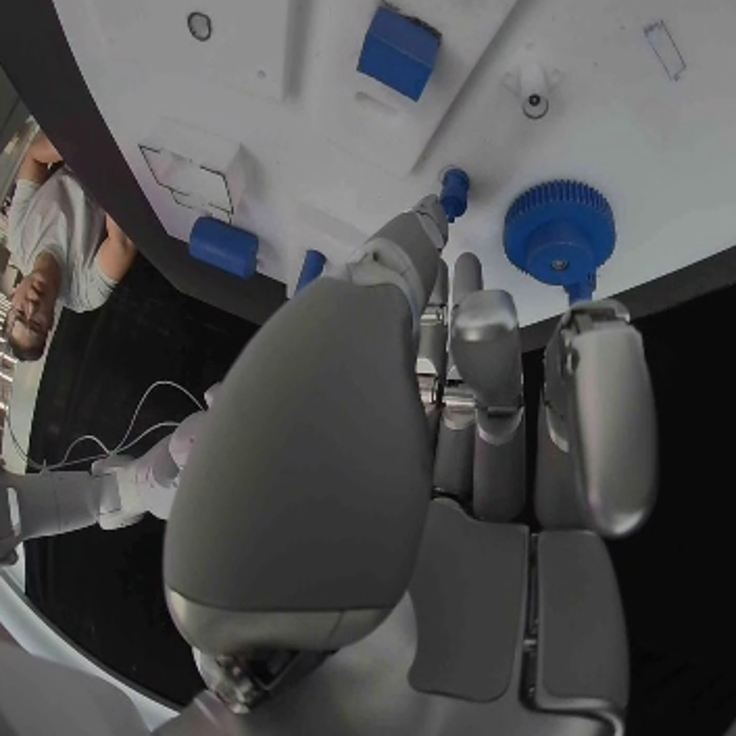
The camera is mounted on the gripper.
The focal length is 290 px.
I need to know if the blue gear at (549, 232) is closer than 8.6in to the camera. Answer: Yes
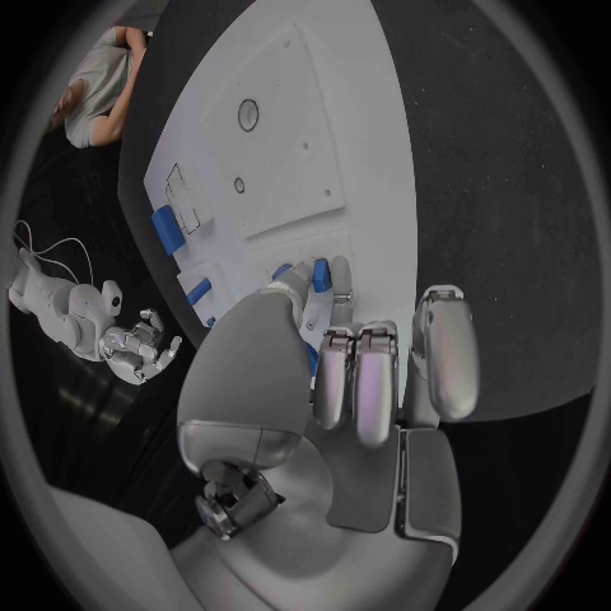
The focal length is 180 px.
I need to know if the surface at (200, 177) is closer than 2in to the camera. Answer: No
